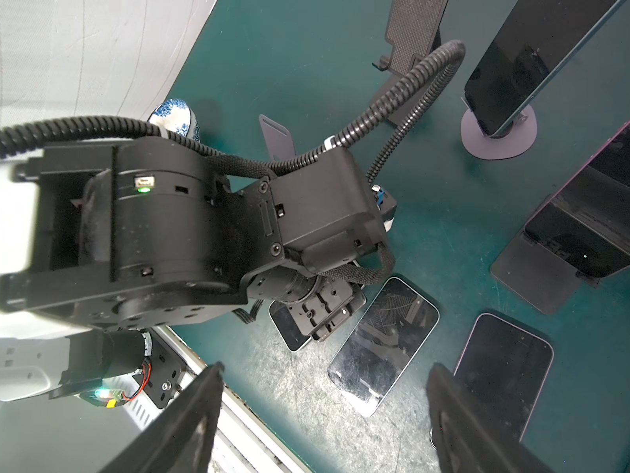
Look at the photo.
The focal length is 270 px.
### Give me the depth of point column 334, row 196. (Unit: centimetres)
Roughly 13.7 centimetres.

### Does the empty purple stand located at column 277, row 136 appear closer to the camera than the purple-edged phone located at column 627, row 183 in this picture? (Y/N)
N

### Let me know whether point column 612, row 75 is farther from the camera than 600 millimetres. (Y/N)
N

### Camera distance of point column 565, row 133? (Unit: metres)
About 0.297 metres.

